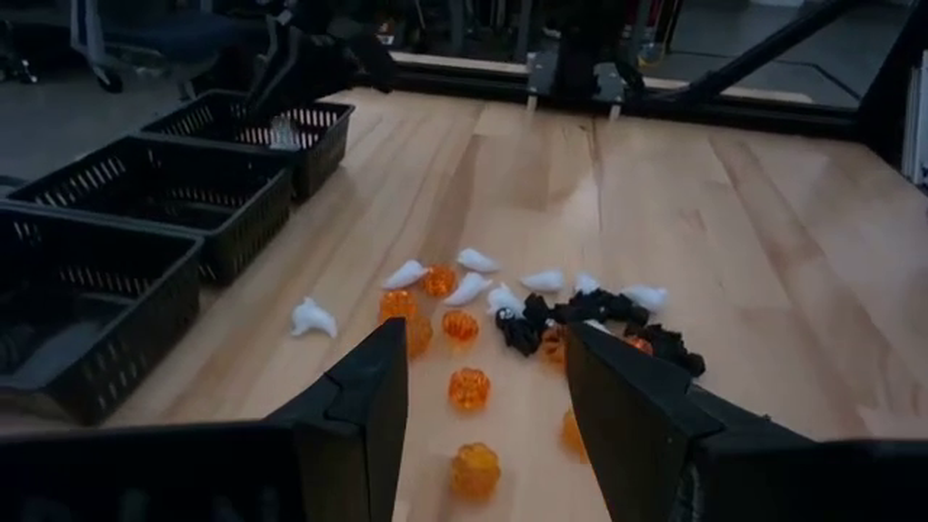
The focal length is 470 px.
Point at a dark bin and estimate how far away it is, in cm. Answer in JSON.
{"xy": [208, 121], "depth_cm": 44.8}
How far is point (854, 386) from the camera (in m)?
0.269
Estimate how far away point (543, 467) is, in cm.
22.3
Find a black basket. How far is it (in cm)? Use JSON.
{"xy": [97, 276], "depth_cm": 30.0}
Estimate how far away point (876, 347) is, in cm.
29.4
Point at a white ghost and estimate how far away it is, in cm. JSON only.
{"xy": [474, 283], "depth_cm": 31.4}
